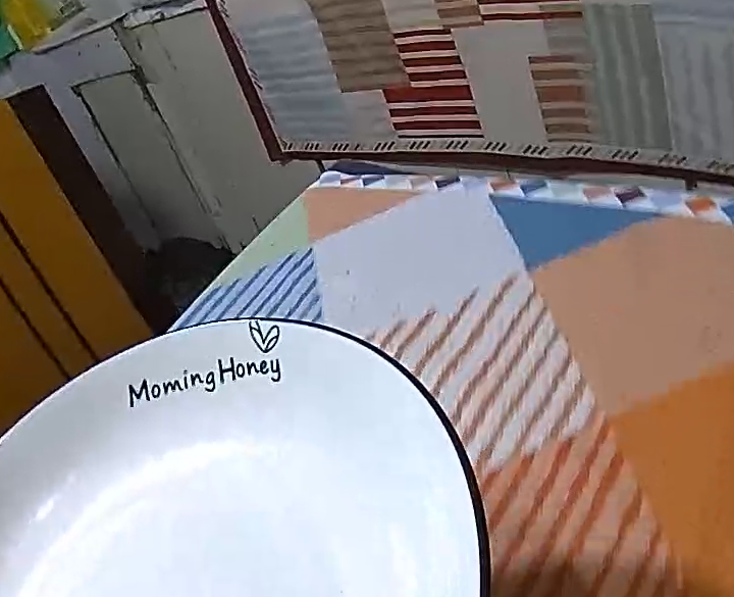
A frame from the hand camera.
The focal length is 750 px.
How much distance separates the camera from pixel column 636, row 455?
11.7 inches.
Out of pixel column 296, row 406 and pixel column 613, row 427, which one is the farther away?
Pixel column 613, row 427.
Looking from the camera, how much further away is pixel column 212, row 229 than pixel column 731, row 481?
72.7 inches.
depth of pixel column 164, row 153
78.4 inches.
